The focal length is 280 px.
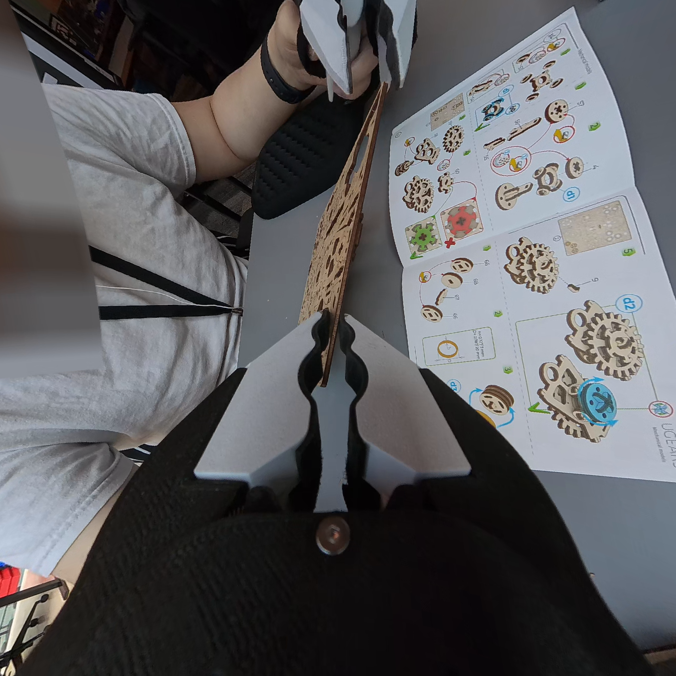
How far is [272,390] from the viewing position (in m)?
0.087

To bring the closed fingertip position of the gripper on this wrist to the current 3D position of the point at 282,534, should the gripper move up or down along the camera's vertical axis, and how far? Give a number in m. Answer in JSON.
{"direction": "down", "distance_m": 0.048}

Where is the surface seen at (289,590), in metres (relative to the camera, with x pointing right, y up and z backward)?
(-0.007, -0.039, -0.044)

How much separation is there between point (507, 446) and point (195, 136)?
0.537 meters

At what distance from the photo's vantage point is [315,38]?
17.7 centimetres

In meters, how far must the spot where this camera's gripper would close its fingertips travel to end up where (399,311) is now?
0.101

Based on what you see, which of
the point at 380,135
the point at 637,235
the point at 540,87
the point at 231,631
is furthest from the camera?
the point at 380,135

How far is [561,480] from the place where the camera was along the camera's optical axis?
15.5 cm

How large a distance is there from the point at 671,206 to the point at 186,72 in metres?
2.826

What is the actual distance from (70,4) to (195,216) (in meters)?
2.808

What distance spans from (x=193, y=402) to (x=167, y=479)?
1.180 feet

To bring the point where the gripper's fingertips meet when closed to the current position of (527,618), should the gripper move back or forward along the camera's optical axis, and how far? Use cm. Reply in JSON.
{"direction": "back", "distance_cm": 11.2}

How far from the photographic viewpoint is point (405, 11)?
171 mm

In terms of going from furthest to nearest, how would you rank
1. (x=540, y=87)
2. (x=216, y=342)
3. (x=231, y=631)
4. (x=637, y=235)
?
(x=216, y=342) → (x=540, y=87) → (x=637, y=235) → (x=231, y=631)

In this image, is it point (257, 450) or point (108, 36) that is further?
point (108, 36)

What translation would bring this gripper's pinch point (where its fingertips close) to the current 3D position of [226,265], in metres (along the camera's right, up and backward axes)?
(-0.170, 0.098, -0.285)

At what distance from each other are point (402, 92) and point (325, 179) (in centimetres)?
11.0

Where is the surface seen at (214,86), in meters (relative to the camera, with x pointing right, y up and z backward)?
(-1.037, 2.111, -2.377)

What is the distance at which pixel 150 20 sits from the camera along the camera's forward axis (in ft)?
5.640

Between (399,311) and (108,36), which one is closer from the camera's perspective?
(399,311)

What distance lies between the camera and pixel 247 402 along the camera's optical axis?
82 millimetres

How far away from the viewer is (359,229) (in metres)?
0.150

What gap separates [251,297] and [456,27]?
344mm

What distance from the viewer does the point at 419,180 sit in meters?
0.231

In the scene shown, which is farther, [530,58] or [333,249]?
[530,58]

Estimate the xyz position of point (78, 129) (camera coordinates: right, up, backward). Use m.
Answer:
(-0.307, 0.246, -0.335)

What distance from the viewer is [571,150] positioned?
0.169 meters
